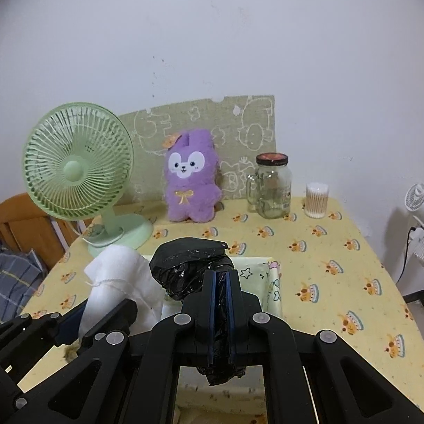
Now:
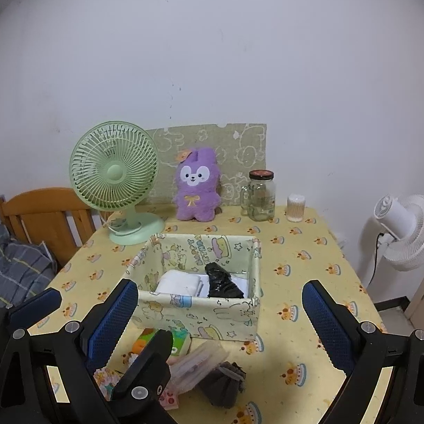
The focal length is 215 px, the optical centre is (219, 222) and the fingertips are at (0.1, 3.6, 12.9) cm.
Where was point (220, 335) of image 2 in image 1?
[220, 410]
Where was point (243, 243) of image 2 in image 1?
[253, 268]
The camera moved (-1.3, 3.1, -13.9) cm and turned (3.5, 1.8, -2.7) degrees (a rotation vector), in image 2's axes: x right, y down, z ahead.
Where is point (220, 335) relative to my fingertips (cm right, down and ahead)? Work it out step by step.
In image 1: (220, 410)
Lens distortion: too large to triangulate
Depth ≈ 27.8 cm
Right of the camera ≈ 0.0 cm
Down from the camera ≈ 16.2 cm
From the fingertips = (right, down, depth) - fingertips = (0.0, 16.2, 27.8) - (0.1, 3.6, 12.9) = (-0.1, 12.6, 14.9) cm
If I closed now, would that point be between the fingertips? no
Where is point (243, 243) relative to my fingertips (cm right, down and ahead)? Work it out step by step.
In image 1: (253, 268)
Lens distortion: small
Corrected for the turn = (253, 268) rotated by (-3.5, -1.8, 2.7) degrees = (244, 283)
Shift in y = 283 - 243 = 40 px
Pixels from centre = 283 - 222 = 61 px
Depth = (focal length × move down - pixels from centre × move ahead) / shift = (215 × 3.1 - 61 × (-13.9)) / 40 = (666.5 - (-847.9)) / 40 = 1514.4 / 40 = 37.9 cm
Right of the camera = (x - centre x) × depth / focal length = (243 - 219) × 37.9 / 215 = 4.2 cm
Down from the camera = (y - centre y) × depth / focal length = (243 - 222) × 37.9 / 215 = 3.7 cm
From the fingertips = (right, down, depth) - fingertips = (4.2, 3.7, 37.9) - (0.1, 3.6, 12.9) = (4.1, 0.1, 25.0) cm
If I closed now, would that point be between the fingertips? no
